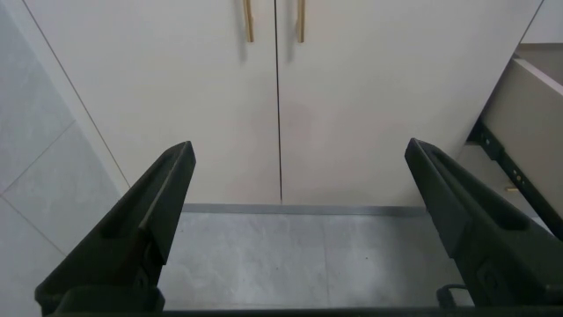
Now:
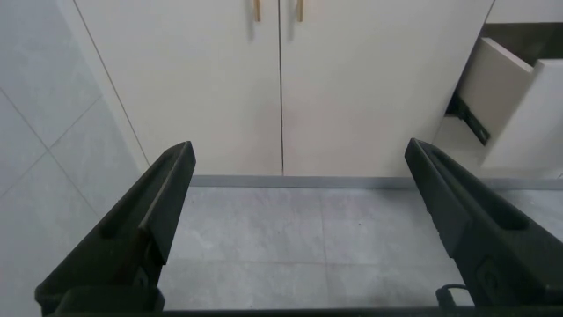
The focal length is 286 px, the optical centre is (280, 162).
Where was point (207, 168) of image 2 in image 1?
[197, 195]
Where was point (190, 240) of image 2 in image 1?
[178, 278]
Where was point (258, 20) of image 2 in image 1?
[251, 40]
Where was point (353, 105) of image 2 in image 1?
[361, 132]
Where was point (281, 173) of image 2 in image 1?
[280, 202]
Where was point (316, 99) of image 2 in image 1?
[319, 127]
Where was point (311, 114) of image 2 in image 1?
[313, 141]
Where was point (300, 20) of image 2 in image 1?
[301, 41]
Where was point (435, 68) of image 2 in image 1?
[458, 93]
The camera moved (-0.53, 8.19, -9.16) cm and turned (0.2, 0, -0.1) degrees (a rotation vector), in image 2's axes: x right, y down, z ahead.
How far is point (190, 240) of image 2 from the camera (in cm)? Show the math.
Same point in image 1: (178, 278)
Lens distortion: small
Corrected for the turn = (178, 278) rotated by (-0.2, 0, 0.1) degrees = (178, 279)
Disparity in y = 279 - 240 = 39 px
Pixels from centre = 279 - 162 = 117 px
Depth = (focal length * move down - pixels from centre * move ahead) / disparity = (286 * 8.19 - 117 * (-9.16)) / 39 = (2342.34 - (-1071.72)) / 39 = 3414.06 / 39 = 87.5 cm
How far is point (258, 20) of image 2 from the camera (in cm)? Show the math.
Same point in image 1: (251, 40)
Lens distortion: small
Corrected for the turn = (251, 40) rotated by (-0.2, 0, 0.1) degrees = (251, 41)
Disparity in y = 41 - 20 = 21 px
Pixels from centre = 41 - 162 = -121 px
Depth = (focal length * move down - pixels from centre * move ahead) / disparity = (286 * 8.19 - (-121) * (-9.16)) / 21 = (2342.34 - 1108.36) / 21 = 1233.98 / 21 = 58.8 cm
